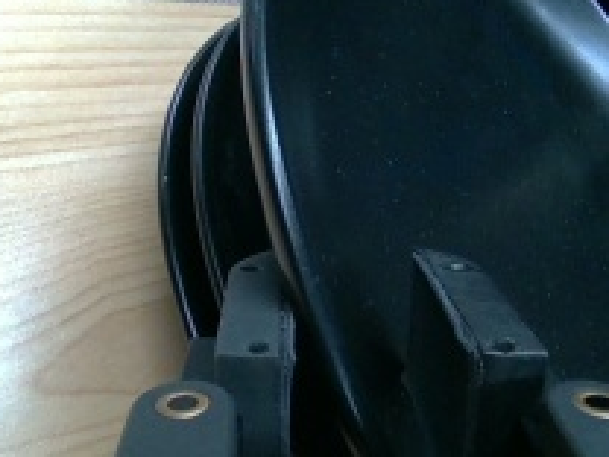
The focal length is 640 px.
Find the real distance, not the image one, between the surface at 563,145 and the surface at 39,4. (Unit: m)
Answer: It comes to 0.169 meters.
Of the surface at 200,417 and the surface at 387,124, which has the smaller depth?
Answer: That would be the surface at 200,417.
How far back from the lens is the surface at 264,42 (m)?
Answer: Somewhere near 0.101 meters.
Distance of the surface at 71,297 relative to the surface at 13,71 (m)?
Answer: 0.065 meters
